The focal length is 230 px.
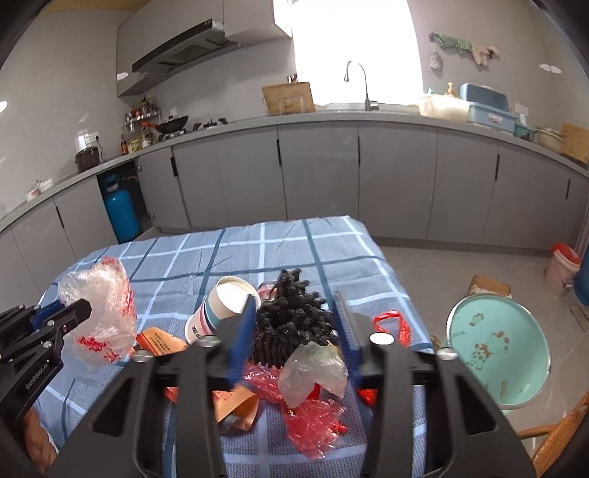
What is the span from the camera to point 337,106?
1412 mm

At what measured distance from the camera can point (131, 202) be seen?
1586 mm

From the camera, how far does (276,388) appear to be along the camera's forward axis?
167 mm

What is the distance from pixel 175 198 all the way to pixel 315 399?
1.73 metres

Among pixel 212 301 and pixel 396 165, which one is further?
pixel 396 165

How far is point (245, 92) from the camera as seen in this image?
152.6 centimetres

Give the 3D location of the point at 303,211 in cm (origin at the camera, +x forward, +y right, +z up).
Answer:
(132.4, 6.9, 17.3)

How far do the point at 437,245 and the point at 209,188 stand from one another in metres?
1.50

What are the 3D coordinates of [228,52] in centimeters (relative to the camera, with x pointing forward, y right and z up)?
(134.6, -53.0, 157.7)

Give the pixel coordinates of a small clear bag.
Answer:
(317, 371)

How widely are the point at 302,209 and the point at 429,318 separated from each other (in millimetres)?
901

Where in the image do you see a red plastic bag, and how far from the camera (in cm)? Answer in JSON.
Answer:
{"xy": [317, 423], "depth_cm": 12.7}

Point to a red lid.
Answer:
(565, 252)

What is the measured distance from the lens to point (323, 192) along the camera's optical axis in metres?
1.23

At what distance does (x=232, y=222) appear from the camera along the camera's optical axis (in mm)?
1516

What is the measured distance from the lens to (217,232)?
55.7 centimetres

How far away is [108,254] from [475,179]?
1632 mm

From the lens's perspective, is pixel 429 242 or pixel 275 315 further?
pixel 429 242

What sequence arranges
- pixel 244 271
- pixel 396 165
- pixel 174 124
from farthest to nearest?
pixel 174 124
pixel 396 165
pixel 244 271

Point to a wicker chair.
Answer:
[560,438]

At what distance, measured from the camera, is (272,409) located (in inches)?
7.46

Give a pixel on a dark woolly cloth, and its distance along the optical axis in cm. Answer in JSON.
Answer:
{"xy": [291, 324], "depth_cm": 11.2}

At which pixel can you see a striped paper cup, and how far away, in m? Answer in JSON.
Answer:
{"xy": [225, 309], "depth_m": 0.204}
